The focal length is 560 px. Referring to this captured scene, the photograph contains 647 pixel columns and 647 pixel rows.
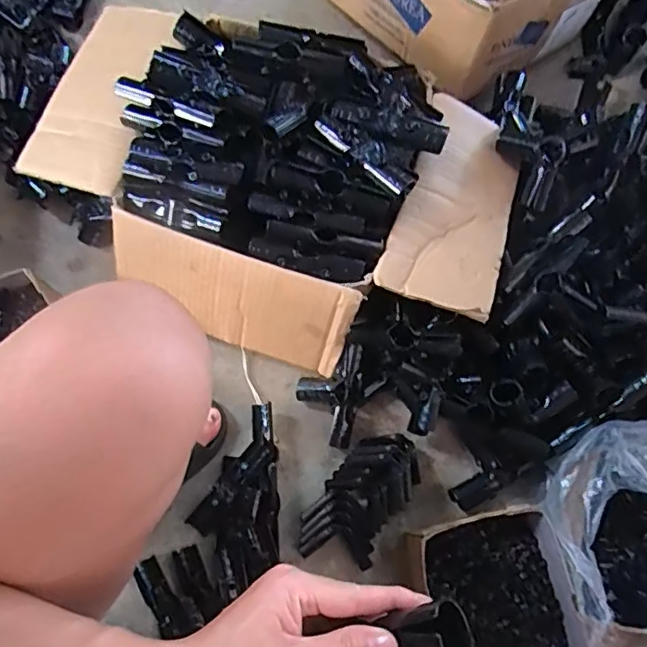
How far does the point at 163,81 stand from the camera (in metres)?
0.628

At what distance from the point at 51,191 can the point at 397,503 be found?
60.7cm

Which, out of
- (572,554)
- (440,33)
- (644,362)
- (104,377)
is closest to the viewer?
(104,377)

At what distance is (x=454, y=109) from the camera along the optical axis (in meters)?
0.703

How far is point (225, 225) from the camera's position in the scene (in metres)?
0.636

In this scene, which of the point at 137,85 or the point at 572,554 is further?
the point at 137,85

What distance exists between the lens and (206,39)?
0.688 m

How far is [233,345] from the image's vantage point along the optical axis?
0.719 meters

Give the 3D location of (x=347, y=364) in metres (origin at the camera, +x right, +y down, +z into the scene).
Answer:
(0.029, 0.051, 0.674)

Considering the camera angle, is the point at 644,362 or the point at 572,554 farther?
the point at 644,362

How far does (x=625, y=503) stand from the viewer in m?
0.670

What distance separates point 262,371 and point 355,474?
0.181m

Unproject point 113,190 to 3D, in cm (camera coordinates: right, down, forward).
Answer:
(-24.5, -15.3, 65.5)

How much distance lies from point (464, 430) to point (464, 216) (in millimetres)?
254

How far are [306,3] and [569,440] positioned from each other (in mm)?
765

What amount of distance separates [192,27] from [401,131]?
0.921ft

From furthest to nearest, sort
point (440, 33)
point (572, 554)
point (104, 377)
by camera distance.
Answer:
point (440, 33) → point (572, 554) → point (104, 377)

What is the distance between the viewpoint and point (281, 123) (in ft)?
2.050

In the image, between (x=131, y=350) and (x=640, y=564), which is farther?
(x=640, y=564)

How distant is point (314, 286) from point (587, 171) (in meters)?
0.377

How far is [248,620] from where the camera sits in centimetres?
30.1

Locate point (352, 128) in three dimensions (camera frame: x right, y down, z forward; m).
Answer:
(0.030, -0.209, 0.625)

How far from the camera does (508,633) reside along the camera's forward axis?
0.596 meters
